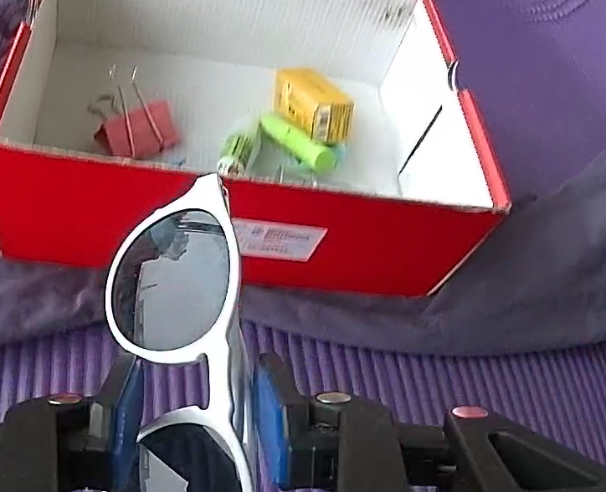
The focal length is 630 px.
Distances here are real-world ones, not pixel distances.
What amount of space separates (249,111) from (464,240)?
0.652 ft

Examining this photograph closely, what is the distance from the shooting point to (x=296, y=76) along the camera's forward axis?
17.59 inches

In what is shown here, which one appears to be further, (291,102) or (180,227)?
(291,102)

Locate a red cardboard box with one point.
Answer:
(246, 240)

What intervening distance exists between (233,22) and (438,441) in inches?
16.47

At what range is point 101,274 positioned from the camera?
13.86 inches

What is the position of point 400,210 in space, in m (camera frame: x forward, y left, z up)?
(0.322, -0.051, 0.018)

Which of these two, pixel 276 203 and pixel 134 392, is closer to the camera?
pixel 134 392

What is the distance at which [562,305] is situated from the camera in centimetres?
41.0

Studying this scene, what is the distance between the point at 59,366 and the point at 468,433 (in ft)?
0.919

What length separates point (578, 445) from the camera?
381 millimetres

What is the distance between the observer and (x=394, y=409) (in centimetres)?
36.5

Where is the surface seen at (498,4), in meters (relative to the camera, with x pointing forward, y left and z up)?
(0.759, -0.268, 0.311)

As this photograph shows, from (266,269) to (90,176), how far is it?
0.126 meters

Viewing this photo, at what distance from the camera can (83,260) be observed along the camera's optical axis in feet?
1.135

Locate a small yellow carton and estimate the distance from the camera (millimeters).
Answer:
(313, 102), 417 millimeters

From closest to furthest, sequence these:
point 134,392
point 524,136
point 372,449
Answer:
1. point 372,449
2. point 134,392
3. point 524,136

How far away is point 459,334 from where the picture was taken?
389 mm

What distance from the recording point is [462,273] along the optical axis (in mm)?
413

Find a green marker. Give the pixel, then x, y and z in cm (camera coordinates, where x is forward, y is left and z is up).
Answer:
(300, 148), at (40.7, 0.1, 6.3)

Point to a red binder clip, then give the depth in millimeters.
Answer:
(139, 135), 402 millimeters
